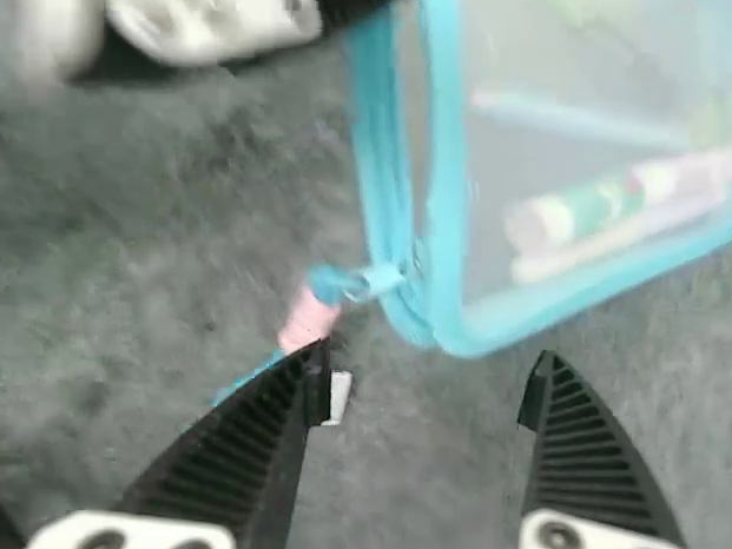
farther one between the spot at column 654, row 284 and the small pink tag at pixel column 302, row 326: the spot at column 654, row 284
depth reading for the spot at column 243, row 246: 221 mm
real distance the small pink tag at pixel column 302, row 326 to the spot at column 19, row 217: 115 mm
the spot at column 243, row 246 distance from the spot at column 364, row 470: 111 mm
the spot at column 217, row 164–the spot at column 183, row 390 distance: 93 mm
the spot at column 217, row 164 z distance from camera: 218 mm
